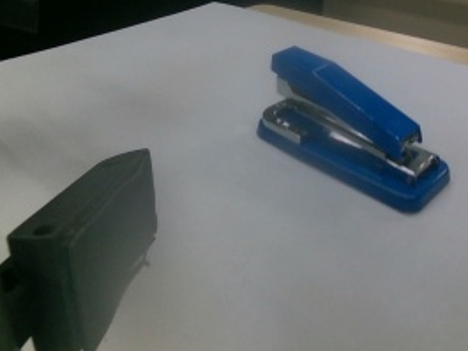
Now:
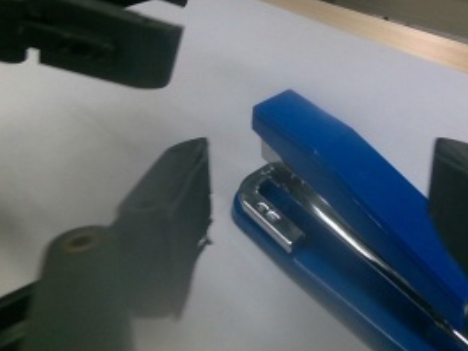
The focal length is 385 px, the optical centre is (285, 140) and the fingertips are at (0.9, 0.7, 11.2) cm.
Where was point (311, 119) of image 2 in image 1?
[310, 58]
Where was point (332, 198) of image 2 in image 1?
[324, 102]
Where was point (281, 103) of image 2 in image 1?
[290, 52]
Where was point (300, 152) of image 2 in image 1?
[303, 76]
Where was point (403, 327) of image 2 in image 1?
[371, 171]
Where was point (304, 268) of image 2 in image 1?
[309, 151]
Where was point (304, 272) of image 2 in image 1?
[309, 153]
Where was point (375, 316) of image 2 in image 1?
[353, 168]
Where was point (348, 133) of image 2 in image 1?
[333, 64]
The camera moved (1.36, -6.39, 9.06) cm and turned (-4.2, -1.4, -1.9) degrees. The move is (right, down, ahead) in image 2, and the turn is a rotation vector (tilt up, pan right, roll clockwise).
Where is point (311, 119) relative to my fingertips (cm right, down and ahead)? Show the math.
In image 1: (310, 58)
Lens distortion: small
Without the rotation = (310, 58) rotated by (4.2, 1.4, 1.9) degrees = (323, 29)
Shift in y = 29 - 119 = -90 px
Pixels from centre = 29 - 140 = -111 px
Depth = (focal length * move down - pixels from centre * move ahead) / shift = (385 * (-6.39) - (-111) * 9.06) / (-90) = (-2460.15 - (-1005.66)) / (-90) = -1454.49 / (-90) = 16.2 cm
Right of the camera = (x - centre x) * depth / focal length = (311 - 285) * 16.2 / 385 = 1.1 cm
Down from the camera = (y - centre y) * depth / focal length = (119 - 140) * 16.2 / 385 = -0.9 cm
From the fingertips = (right, down, depth) - fingertips = (1.1, -0.9, 16.2) - (0.9, 0.7, 11.2) = (0.2, -1.6, 5.0) cm
Would closing now pinch that exact spot? no
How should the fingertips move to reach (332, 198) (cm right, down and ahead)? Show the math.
In image 1: (324, 102)
Lens distortion: small
Without the rotation = (324, 102) rotated by (4.2, 1.4, 1.9) degrees = (336, 75)
Shift in y = 75 - 198 = -123 px
Pixels from centre = 75 - 140 = -65 px
Depth = (focal length * move down - pixels from centre * move ahead) / shift = (385 * (-6.39) - (-65) * 9.06) / (-123) = (-2460.15 - (-588.9)) / (-123) = -1871.25 / (-123) = 15.2 cm
Right of the camera = (x - centre x) * depth / focal length = (332 - 285) * 15.2 / 385 = 1.9 cm
Down from the camera = (y - centre y) * depth / focal length = (198 - 140) * 15.2 / 385 = 2.3 cm
From the fingertips = (right, down, depth) - fingertips = (1.9, 2.3, 15.2) - (0.9, 0.7, 11.2) = (1.0, 1.6, 4.0) cm
Would closing now pinch that exact spot? no
